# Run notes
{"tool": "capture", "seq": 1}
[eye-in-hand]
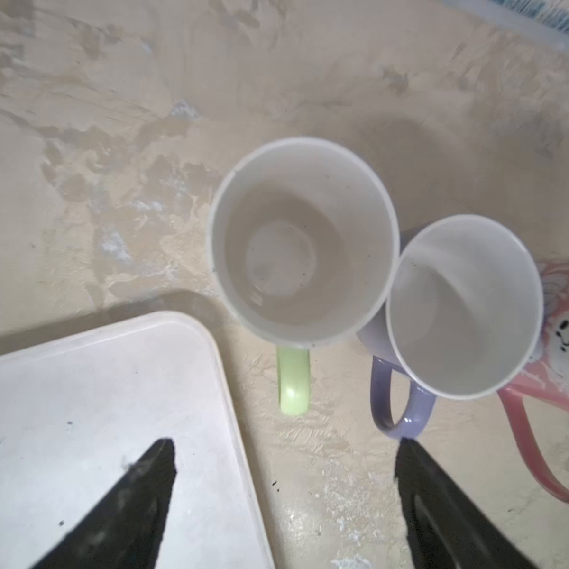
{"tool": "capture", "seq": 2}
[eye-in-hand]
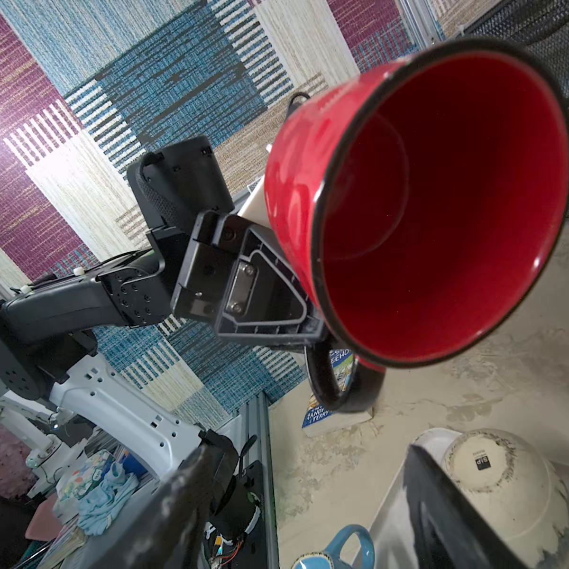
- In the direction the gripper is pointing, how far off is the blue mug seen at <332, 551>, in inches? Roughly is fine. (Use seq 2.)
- 4 inches
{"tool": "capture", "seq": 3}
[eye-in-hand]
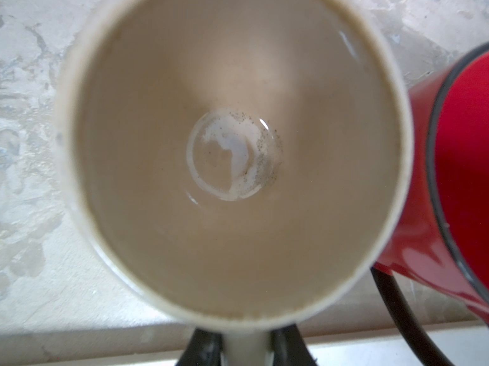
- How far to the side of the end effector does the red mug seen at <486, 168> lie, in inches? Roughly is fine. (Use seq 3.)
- 5 inches right
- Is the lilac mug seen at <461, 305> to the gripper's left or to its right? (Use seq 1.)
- right
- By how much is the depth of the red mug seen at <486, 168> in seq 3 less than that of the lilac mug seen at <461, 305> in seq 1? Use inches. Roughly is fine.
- 4 inches
